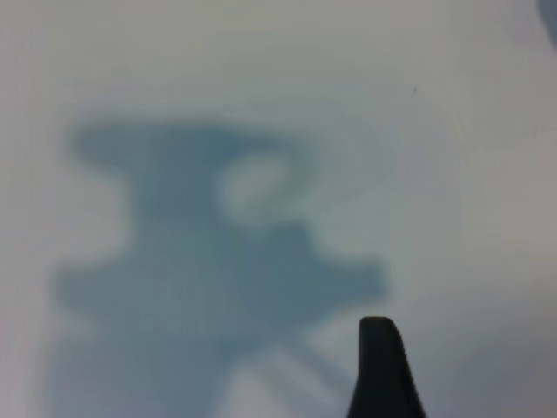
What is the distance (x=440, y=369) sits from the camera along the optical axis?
18.8 centimetres

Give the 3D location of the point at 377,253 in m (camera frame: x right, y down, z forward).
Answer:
(0.040, 0.024, 0.194)

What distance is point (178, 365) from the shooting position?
0.190 metres

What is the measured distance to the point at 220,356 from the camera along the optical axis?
190mm

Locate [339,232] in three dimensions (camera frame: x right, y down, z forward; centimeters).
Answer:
(2.4, 1.5, 19.6)

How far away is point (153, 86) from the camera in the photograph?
0.684ft

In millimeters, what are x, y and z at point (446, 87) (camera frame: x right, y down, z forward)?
(74, -50, 205)

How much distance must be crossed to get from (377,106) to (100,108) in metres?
0.126

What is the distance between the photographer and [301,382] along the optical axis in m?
0.188

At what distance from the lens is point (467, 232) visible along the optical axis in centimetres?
19.5

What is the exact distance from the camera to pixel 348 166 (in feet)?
0.656

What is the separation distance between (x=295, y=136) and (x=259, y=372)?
0.103 metres

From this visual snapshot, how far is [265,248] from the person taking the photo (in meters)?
0.196

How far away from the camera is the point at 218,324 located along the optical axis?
19.2cm

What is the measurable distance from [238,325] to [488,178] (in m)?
0.126

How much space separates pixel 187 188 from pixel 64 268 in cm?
6.3

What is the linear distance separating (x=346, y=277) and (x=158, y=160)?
0.322 feet

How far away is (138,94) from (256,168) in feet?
0.213
